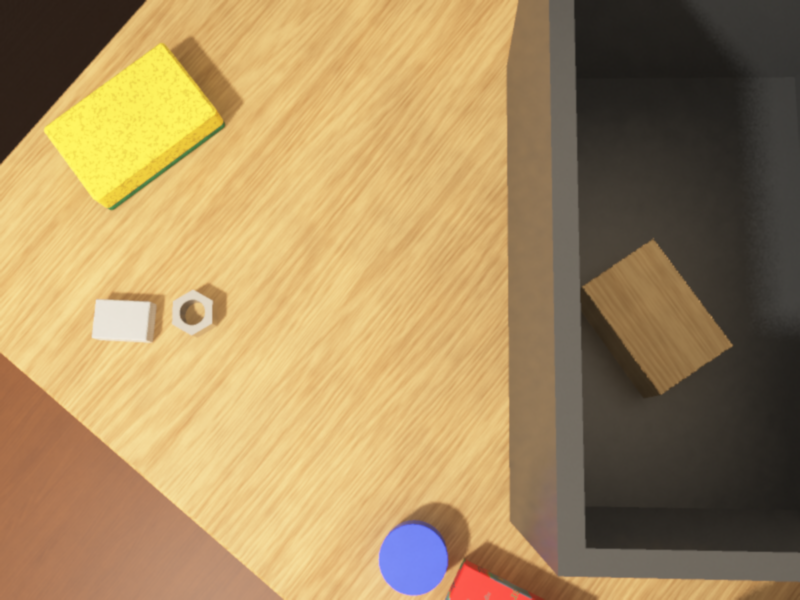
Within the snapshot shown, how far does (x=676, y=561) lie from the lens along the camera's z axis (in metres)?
0.311

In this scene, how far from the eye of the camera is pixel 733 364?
53.6 cm

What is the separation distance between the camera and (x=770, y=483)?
0.523m

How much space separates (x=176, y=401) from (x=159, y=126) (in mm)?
179

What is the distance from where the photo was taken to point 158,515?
1.185m

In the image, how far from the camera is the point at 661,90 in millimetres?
567

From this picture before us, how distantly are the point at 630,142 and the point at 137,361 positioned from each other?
35.4 cm

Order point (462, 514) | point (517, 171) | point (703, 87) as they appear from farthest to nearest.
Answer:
point (703, 87)
point (462, 514)
point (517, 171)

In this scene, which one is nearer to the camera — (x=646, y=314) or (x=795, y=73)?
(x=646, y=314)

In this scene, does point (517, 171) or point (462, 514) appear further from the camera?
point (462, 514)

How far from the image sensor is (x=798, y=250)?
54.6cm

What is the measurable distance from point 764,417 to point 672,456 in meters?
0.062

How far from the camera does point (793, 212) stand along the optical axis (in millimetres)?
550

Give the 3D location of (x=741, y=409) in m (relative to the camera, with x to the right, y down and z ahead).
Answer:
(0.213, 0.068, 0.531)

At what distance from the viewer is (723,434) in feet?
1.735

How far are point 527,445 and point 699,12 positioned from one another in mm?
264

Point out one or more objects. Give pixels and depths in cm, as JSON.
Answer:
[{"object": "nut", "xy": [183, 307], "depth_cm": 55.2}]

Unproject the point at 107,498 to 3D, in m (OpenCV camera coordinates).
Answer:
(-0.409, 0.278, 1.192)
